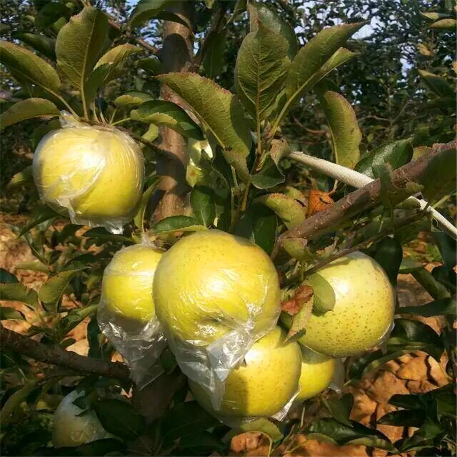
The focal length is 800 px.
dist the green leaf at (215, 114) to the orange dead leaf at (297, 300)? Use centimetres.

roughly 13.6 centimetres

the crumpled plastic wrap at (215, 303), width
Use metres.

roughly 0.081 metres

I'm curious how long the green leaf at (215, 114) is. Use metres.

roughly 0.080 metres

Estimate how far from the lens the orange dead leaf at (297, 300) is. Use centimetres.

roughly 52.9 centimetres

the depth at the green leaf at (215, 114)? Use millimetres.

roughly 534 millimetres

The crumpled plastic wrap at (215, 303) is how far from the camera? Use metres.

roughly 0.513 metres

